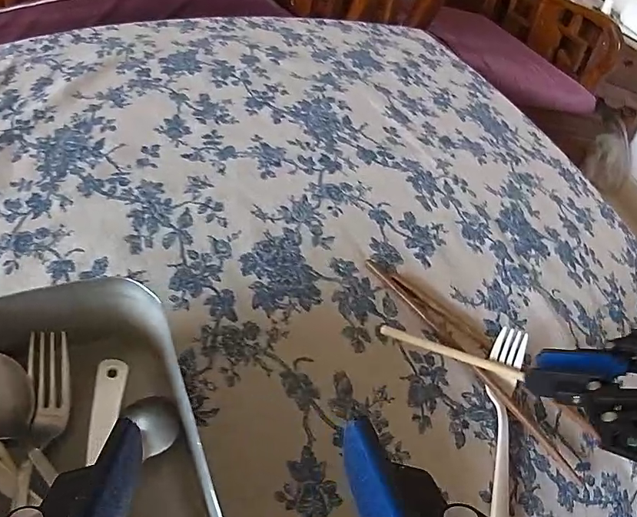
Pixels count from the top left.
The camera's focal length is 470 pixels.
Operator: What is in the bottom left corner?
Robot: It is a grey metal tray containing utensils.
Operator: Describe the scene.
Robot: A table is covered with a pale cloth patterned with blue flowers. A metal tray of cutlery sits on the left, while chopsticks and a white fork lie on the right near a blue-tipped black gripper. Wooden seats with purple cushions are visible in the background.
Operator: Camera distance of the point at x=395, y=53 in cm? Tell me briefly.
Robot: 61.6 centimetres or so.
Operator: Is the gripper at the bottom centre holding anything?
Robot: No, its two blue-tipped fingers are open with only the tablecloth visible between them.
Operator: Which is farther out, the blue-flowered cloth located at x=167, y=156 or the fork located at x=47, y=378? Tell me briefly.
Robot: That's the blue-flowered cloth.
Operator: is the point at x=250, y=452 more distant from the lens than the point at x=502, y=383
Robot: No.
